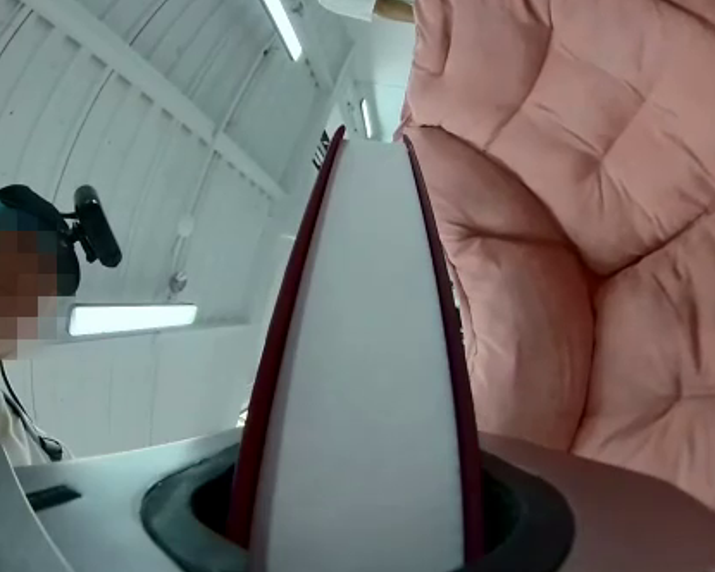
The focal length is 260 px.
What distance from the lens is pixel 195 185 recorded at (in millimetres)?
2178

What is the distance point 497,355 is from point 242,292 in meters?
3.534

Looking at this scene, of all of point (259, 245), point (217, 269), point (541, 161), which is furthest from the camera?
point (259, 245)

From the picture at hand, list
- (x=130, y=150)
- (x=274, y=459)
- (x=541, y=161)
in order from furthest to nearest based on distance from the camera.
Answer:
(x=130, y=150) > (x=541, y=161) > (x=274, y=459)

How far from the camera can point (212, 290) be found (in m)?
2.814

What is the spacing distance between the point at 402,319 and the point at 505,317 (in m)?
0.314

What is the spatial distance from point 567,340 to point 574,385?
5.9 cm

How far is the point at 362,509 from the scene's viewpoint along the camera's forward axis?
5.8 cm

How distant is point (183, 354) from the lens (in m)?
2.459

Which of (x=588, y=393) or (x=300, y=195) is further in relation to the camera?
(x=300, y=195)

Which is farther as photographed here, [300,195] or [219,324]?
[300,195]

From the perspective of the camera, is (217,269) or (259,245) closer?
(217,269)

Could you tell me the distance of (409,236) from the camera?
10.8cm

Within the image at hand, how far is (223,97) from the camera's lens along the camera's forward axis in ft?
6.863

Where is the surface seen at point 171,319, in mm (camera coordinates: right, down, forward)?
(-1568, 269, 1916)

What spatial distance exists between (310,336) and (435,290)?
5.0 cm

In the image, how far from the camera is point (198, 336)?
2.645m

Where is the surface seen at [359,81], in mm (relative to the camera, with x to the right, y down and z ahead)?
(37, -3747, 4141)

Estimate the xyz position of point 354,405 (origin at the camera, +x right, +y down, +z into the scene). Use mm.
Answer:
(-1, 36, 74)

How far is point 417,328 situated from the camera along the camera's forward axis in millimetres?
90

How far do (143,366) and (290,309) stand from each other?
2.812m

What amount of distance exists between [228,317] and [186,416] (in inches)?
53.95

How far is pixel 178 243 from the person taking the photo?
2.142 m
